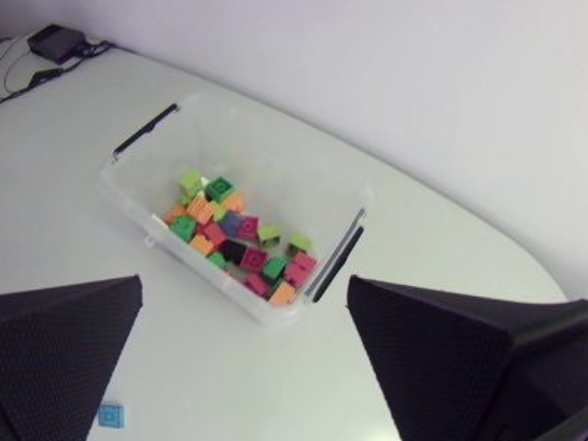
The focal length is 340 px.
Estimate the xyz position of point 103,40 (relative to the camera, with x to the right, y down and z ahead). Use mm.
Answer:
(-561, -543, 785)

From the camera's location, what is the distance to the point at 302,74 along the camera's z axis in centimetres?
59.6

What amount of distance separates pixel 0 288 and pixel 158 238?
38.4cm

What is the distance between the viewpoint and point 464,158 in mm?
543

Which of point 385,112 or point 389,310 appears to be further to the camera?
point 385,112

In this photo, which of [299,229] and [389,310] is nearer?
[389,310]

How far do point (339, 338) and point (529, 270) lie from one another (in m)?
0.420

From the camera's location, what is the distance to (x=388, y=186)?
606 millimetres

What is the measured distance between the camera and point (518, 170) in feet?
1.609

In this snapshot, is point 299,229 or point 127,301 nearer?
point 127,301

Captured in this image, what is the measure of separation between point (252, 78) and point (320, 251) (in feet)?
1.335

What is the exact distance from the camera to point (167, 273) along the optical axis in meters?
0.475

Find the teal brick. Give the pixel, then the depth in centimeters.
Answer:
(111,415), 33.9 centimeters

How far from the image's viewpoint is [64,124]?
61.1cm

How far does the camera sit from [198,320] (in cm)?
44.5

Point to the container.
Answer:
[133, 188]

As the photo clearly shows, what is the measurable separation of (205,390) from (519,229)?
633 millimetres

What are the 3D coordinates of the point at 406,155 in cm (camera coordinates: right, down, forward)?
(21.8, -12.1, 61.4)

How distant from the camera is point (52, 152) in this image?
56.6 centimetres
